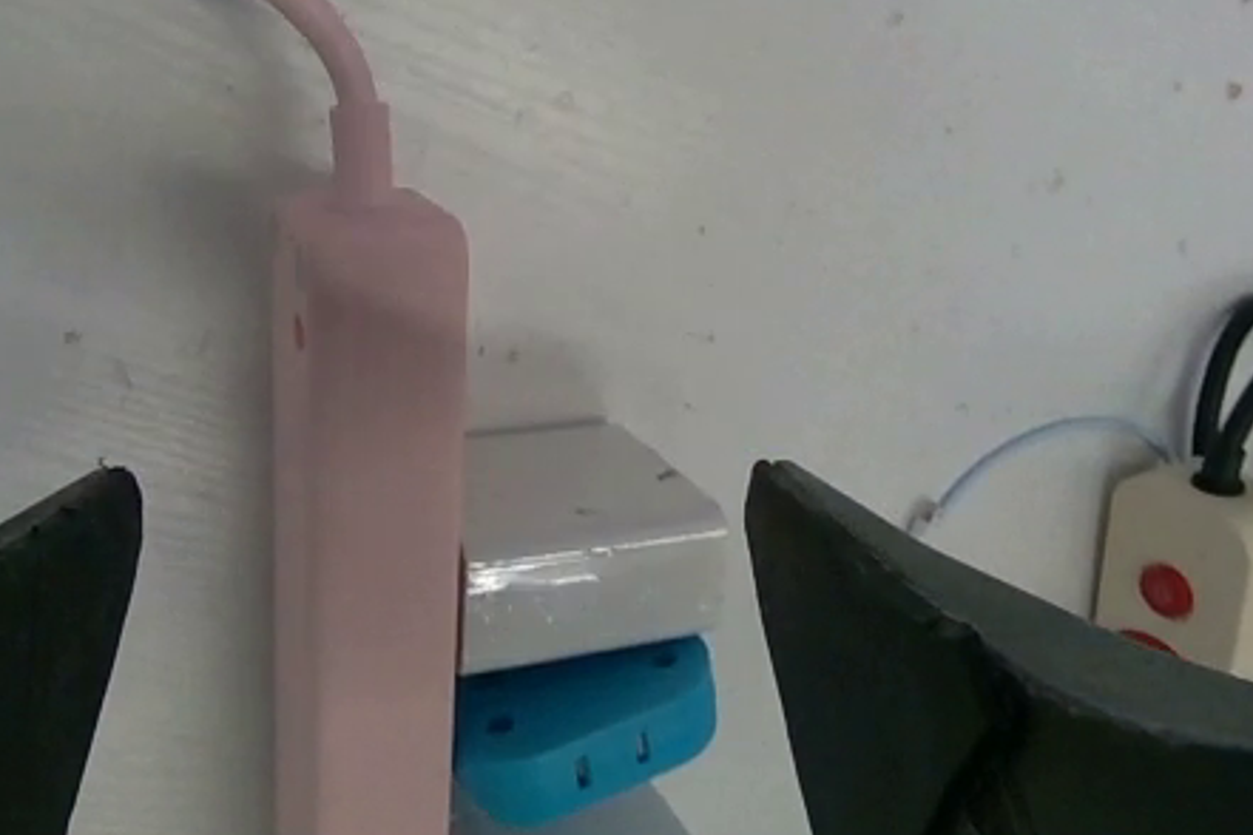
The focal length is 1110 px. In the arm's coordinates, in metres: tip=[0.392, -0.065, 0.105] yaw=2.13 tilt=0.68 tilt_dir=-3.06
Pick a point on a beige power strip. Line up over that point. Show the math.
Beige power strip: pixel (1206, 572)
Where the gripper would land: (371, 387)
Gap right in the picture ≈ 0.246 m
Gap up in the picture ≈ -0.090 m
Picture right, in the arm's axes = (cos(yaw), sin(yaw)) = (cos(2.13), sin(2.13)) = (-0.531, 0.848)
Picture up, in the arm's axes = (-sin(yaw), cos(yaw)) = (-0.848, -0.531)
Move = gap right × picture right + gap up × picture up = 0.246 × (-0.531, 0.848) + (-0.090) × (-0.848, -0.531) = (-0.054, 0.256) m
New position = tip + move = (0.392, -0.065) + (-0.054, 0.256) = (0.338, 0.191) m
Distance to move = √((-0.054)² + 0.256²) = 0.262 m
Lined up already (within 0.02 m)? 0.262 ≥ 0.02, so no
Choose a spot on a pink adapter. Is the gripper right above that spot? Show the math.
Pink adapter: pixel (370, 265)
Where the gripper would land: (371, 387)
Gap right in the picture ≈ 0.001 m
Gap up in the picture ≈ 0.021 m
Picture right, in the arm's axes = (cos(yaw), sin(yaw)) = (cos(2.13), sin(2.13)) = (-0.531, 0.848)
Picture up, in the arm's axes = (-sin(yaw), cos(yaw)) = (-0.848, -0.531)
Move = gap right × picture right + gap up × picture up = 0.001 × (-0.531, 0.848) + 0.021 × (-0.848, -0.531) = (-0.018, -0.010) m
New position = tip + move = (0.392, -0.065) + (-0.018, -0.010) = (0.374, -0.075) m
Distance to move = √((-0.018)² + (-0.010)²) = 0.021 m
Lined up (within 0.02 m)? 0.021 ≥ 0.02, so no
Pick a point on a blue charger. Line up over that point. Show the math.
Blue charger: pixel (555, 739)
Where the gripper would land: (371, 387)
Gap right in the picture ≈ 0.032 m
Gap up in the picture ≈ -0.071 m
Picture right, in the arm's axes = (cos(yaw), sin(yaw)) = (cos(2.13), sin(2.13)) = (-0.531, 0.848)
Picture up, in the arm's axes = (-sin(yaw), cos(yaw)) = (-0.848, -0.531)
Move = gap right × picture right + gap up × picture up = 0.032 × (-0.531, 0.848) + (-0.071) × (-0.848, -0.531) = (0.043, 0.065) m
New position = tip + move = (0.392, -0.065) + (0.043, 0.065) = (0.435, 0.000) m
Distance to move = √(0.043² + 0.065²) = 0.078 m
Lined up already (within 0.02 m)? 0.078 ≥ 0.02, so no
